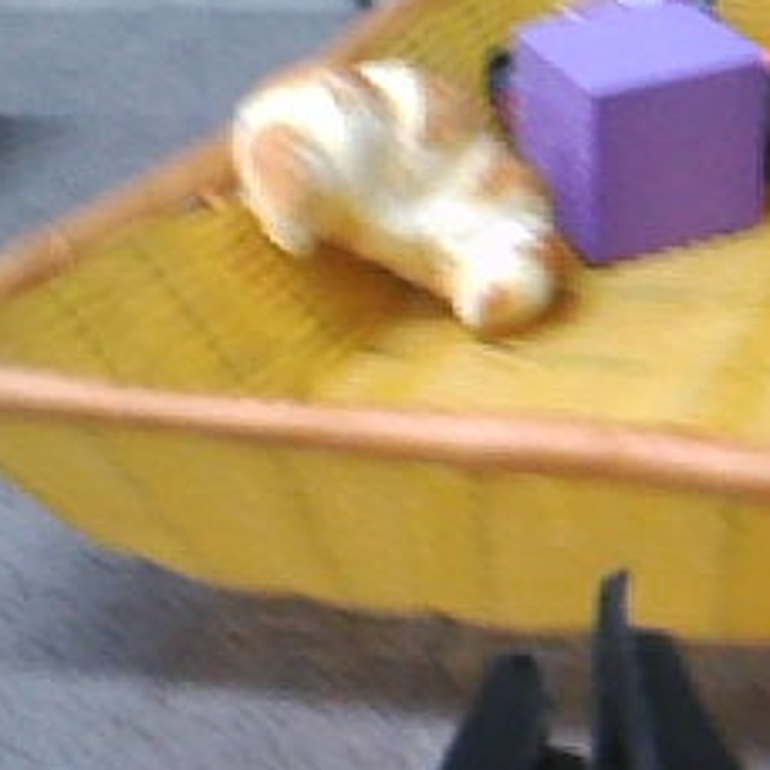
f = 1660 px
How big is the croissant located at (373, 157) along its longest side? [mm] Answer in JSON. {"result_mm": 100}
